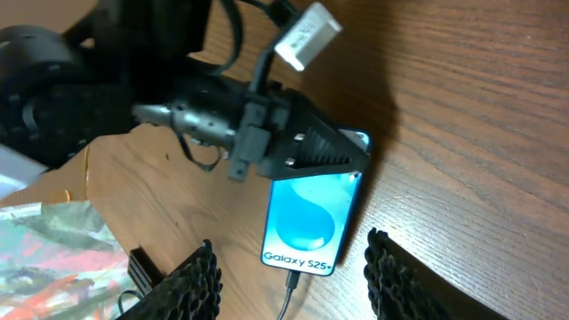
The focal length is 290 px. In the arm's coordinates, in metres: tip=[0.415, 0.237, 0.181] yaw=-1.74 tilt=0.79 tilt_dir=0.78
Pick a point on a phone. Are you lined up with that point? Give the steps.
Phone: pixel (313, 200)
Spot straight below the gripper: (427, 200)
Offset right in the picture ≈ -0.088 m
Offset up in the picture ≈ -0.004 m
Picture right, in the arm's axes = (cos(yaw), sin(yaw)) = (cos(-1.74), sin(-1.74)) = (-0.168, -0.986)
Picture up, in the arm's axes = (-sin(yaw), cos(yaw)) = (0.986, -0.168)
Move = offset right * picture right + offset up * picture up = -0.088 * (-0.168, -0.986) + (-0.004) * (0.986, -0.168) = (0.011, 0.087) m
Goal = tip + move = (0.415, 0.237) + (0.011, 0.087) = (0.426, 0.324) m
Length of the move = sqrt(0.011^2 + 0.087^2) = 0.088 m
Lined up (within 0.02 m)? 0.088 >= 0.02, so no
